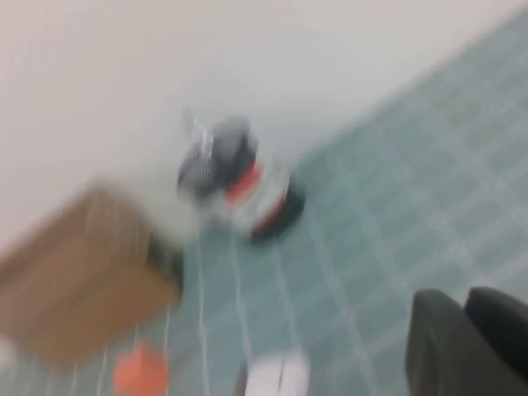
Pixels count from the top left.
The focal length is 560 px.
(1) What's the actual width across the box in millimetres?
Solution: 191
